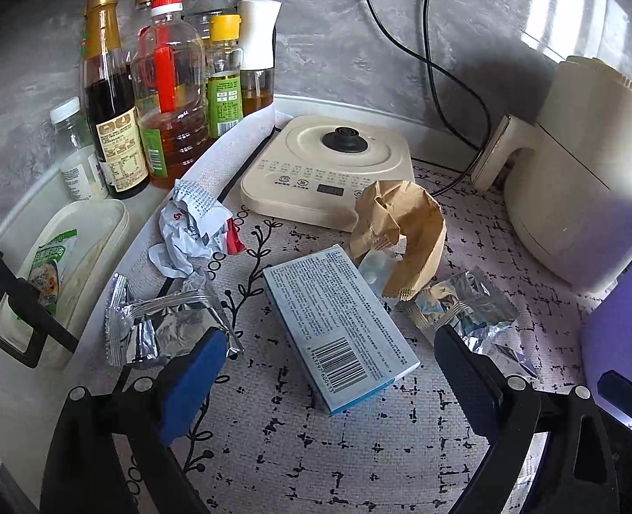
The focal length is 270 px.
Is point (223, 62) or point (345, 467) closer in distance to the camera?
point (345, 467)

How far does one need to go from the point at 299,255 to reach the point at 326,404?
12.7cm

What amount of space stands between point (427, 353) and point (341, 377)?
0.076 metres

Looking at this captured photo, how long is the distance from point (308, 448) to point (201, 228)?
157mm

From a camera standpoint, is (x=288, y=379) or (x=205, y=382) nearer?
(x=205, y=382)

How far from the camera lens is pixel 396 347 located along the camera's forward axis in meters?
0.153

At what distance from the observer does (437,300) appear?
17.9 centimetres

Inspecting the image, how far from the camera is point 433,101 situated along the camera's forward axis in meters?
0.324

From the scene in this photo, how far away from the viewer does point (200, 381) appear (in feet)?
0.277

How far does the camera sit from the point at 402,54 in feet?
0.934

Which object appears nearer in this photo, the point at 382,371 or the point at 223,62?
the point at 382,371

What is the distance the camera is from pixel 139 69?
169 mm

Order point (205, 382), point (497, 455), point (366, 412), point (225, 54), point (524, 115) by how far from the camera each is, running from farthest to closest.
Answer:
1. point (524, 115)
2. point (225, 54)
3. point (366, 412)
4. point (205, 382)
5. point (497, 455)

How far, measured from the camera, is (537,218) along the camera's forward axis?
0.228m

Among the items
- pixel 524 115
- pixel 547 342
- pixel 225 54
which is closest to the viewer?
pixel 547 342

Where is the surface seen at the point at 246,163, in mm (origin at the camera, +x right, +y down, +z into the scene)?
(-86, -115, 312)

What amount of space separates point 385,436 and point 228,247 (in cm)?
17.3

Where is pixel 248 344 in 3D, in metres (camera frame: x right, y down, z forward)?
(-0.046, 0.059, 0.170)

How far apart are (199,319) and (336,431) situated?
0.106 meters

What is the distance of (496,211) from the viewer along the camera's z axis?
306mm

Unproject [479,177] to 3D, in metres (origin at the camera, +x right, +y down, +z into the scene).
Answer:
(0.207, -0.101, 0.287)

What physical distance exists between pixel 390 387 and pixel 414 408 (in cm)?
2.2

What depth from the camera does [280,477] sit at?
0.374 feet
